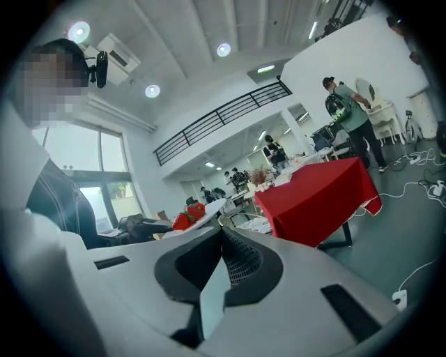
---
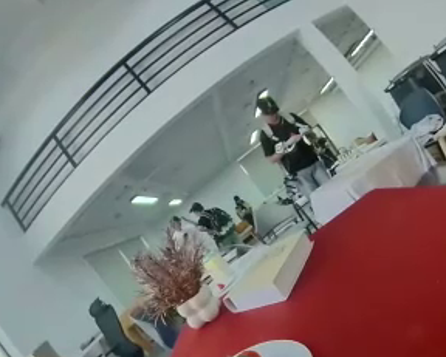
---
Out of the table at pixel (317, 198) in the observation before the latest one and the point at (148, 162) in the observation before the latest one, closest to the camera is the table at pixel (317, 198) in the observation before the latest one.
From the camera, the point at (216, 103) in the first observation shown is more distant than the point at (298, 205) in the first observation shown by 324 cm.
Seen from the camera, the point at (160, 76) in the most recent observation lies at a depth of 336 cm.
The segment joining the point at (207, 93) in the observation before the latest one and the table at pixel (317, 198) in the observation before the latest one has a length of 499 cm.
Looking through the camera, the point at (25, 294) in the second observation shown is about 248 cm away.
